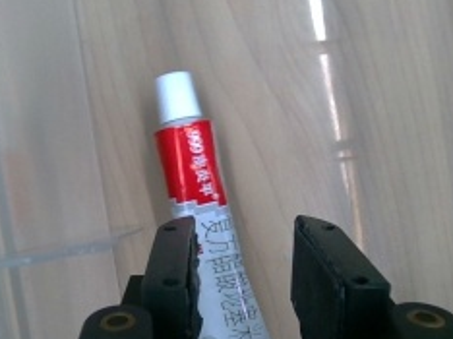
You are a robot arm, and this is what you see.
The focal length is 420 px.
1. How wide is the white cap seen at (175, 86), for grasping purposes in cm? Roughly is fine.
1
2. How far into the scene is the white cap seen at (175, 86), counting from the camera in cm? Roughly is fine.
14
